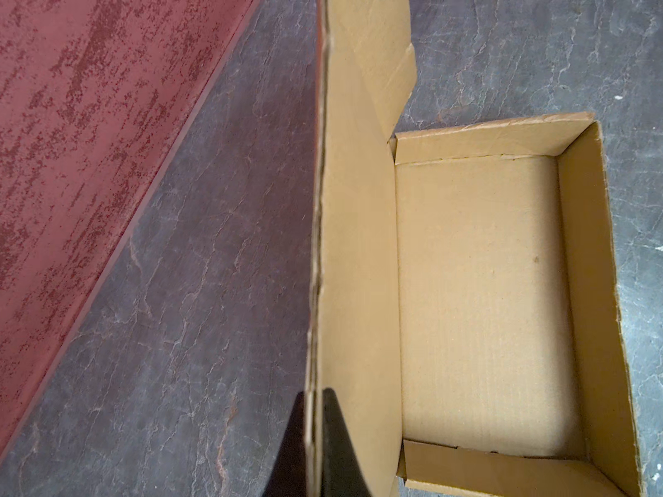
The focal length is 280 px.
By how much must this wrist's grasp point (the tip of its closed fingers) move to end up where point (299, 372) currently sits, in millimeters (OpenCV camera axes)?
(-30, 79, 218)

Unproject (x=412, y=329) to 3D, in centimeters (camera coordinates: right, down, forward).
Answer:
(7.9, 7.5, 28.4)

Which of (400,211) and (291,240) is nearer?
(400,211)

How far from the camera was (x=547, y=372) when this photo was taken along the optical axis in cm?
26.2

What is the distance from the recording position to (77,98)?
278 millimetres

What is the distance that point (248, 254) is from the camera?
1.118 ft

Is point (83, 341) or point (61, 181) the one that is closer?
point (61, 181)

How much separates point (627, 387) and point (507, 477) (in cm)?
10.6

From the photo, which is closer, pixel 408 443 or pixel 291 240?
pixel 408 443

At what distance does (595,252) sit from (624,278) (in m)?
0.07

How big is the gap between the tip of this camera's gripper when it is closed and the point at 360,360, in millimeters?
57

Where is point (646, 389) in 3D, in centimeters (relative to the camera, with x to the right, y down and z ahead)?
(26.8, 11.2, 25.6)

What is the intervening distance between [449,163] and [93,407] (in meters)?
0.52

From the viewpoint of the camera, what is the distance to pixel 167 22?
0.32 m

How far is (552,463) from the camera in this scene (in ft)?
0.81

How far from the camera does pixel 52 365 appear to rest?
1.234 feet

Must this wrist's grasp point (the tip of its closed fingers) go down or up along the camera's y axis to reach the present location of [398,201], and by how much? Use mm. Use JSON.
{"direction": "up", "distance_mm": 96}

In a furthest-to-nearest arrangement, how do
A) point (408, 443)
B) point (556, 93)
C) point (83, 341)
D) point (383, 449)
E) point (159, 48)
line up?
point (83, 341) → point (159, 48) → point (556, 93) → point (408, 443) → point (383, 449)

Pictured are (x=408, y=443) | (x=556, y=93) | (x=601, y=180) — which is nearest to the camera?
(x=601, y=180)

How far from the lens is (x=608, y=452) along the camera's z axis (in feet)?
0.75

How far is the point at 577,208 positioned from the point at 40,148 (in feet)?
1.70

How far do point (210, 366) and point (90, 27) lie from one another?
1.172 ft

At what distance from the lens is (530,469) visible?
0.788 ft

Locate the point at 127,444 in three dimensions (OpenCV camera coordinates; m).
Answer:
(-0.258, 0.231, 0.339)

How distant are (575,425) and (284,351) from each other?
0.27 m

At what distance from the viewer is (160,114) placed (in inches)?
14.48

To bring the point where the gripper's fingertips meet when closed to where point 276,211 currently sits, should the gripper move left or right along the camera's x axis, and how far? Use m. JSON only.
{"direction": "left", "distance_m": 0.062}
